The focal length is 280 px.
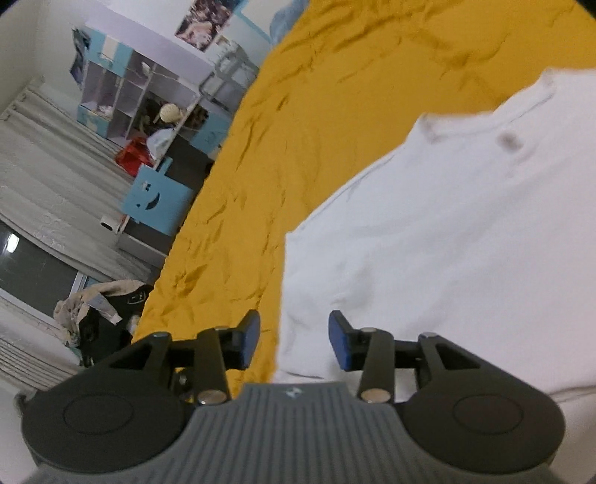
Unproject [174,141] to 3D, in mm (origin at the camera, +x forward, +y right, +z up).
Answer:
(2017, -993, 905)

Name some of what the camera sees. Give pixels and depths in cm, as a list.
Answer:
- blue box [157,197]: 173.5 cm
- yellow bedspread [298,130]: 54.3 cm

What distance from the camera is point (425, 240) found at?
0.655ft

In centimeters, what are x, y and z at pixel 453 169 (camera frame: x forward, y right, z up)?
(20.7, 13.8, 7.1)

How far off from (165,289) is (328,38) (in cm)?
96.3

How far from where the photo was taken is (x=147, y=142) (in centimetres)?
207.1

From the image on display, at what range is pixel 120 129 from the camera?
84.60 inches

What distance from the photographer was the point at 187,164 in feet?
7.31

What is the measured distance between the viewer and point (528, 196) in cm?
14.5

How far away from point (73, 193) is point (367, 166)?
2.75 metres

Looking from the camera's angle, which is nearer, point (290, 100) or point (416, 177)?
point (416, 177)

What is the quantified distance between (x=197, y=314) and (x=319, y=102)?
497 mm

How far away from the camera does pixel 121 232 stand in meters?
1.88

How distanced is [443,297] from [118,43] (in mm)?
2279

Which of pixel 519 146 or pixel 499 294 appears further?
pixel 519 146

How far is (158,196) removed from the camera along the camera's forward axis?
1737mm

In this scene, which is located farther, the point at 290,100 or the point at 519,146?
the point at 290,100

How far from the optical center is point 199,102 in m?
1.62
